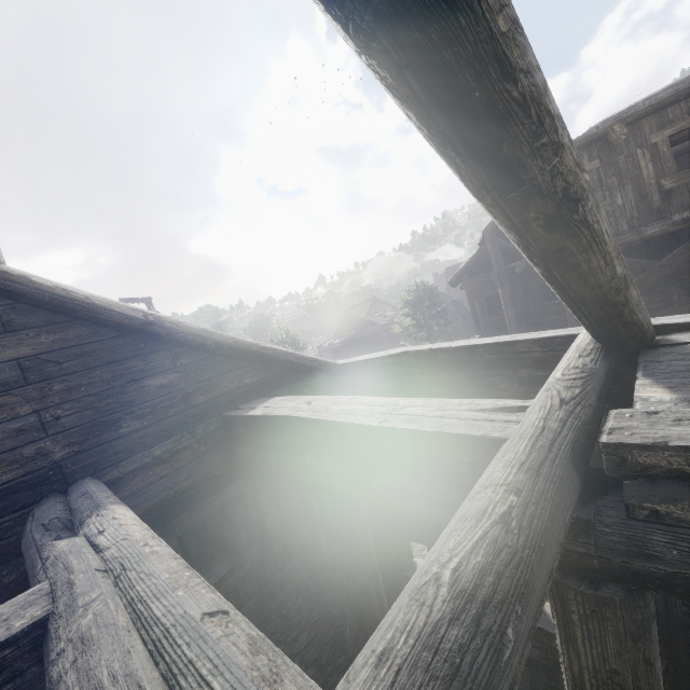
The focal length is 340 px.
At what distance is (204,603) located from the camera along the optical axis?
1.44 meters

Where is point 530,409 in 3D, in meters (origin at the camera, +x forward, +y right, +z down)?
(2.28, 1.23, 0.42)

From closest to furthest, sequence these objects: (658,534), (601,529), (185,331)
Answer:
(658,534) < (601,529) < (185,331)

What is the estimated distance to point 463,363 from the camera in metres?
4.86

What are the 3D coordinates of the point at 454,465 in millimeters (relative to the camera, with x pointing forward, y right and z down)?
(2355, 747, 821)

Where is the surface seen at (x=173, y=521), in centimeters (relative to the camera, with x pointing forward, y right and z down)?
(444, -221, 227)

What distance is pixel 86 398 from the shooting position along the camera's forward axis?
405cm

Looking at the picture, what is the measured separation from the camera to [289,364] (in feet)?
19.4

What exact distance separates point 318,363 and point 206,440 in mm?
2290

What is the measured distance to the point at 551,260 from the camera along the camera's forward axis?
204 centimetres

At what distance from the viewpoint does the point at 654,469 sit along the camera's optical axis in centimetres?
160

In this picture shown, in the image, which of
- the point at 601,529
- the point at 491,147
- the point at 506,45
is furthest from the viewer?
the point at 601,529

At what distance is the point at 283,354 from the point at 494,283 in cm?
1379

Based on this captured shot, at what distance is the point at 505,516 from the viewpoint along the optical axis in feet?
4.60

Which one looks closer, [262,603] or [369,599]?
[369,599]

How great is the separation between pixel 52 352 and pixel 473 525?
4664 mm

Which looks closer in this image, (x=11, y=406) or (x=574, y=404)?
(x=574, y=404)

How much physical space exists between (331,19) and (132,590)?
97.2 inches

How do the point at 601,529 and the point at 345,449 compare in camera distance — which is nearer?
the point at 601,529

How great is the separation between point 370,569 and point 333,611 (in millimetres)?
3632

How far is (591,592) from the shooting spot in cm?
189

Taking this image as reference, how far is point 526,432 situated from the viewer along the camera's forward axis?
1.96 metres

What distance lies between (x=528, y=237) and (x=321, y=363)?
4747 mm
